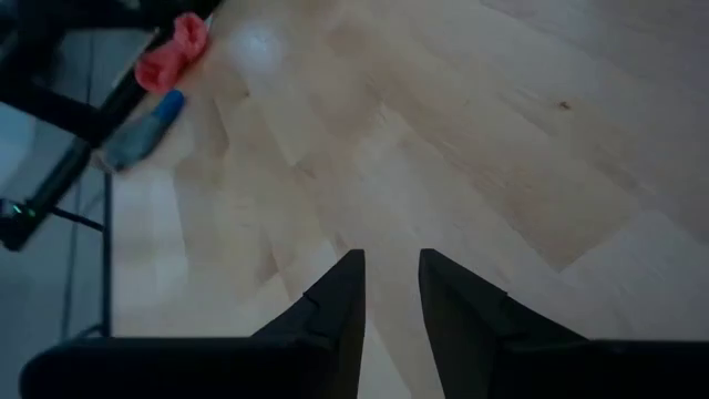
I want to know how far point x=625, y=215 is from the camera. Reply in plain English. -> Measured from the camera, point x=625, y=215 is 146 millimetres away.
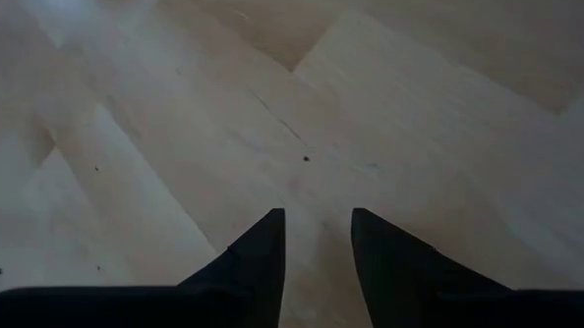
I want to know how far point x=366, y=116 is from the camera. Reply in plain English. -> Measured from the camera, point x=366, y=116 is 139 millimetres away.
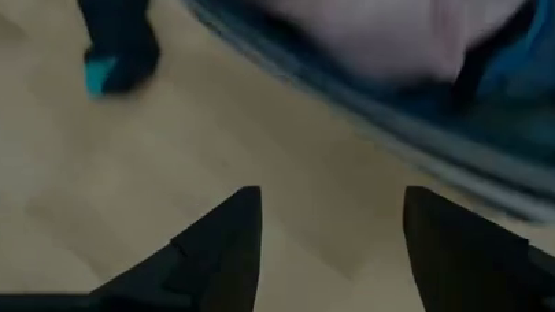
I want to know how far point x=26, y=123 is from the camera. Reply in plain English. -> Measured from the camera, point x=26, y=123 is 430 millimetres away.
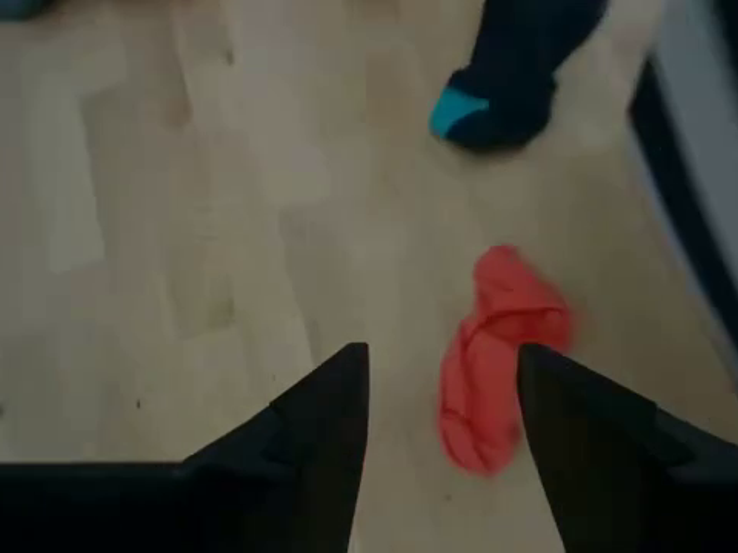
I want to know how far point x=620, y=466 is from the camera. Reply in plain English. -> Measured from the camera, point x=620, y=466 is 64 millimetres away.
